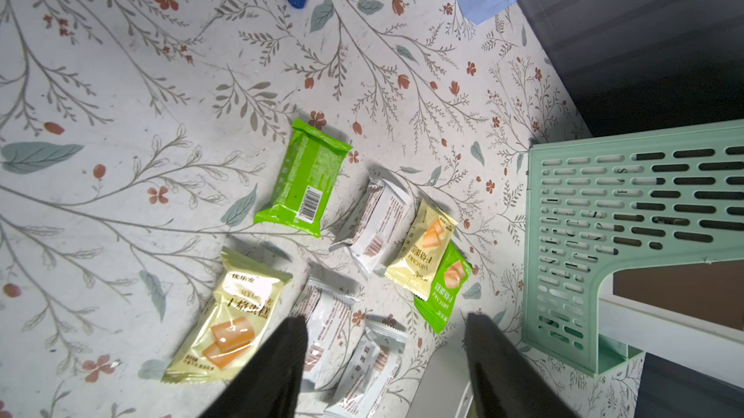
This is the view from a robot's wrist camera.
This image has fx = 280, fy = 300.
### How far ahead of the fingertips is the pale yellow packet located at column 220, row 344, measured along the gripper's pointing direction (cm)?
approximately 5.6 centimetres

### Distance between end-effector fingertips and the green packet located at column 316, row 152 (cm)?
approximately 16.1 centimetres

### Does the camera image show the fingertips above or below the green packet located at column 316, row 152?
below

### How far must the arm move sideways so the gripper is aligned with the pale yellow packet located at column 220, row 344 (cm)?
left: 11.0 centimetres

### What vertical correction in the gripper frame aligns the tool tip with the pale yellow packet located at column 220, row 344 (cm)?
down: 9.5 centimetres

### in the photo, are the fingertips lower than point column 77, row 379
no

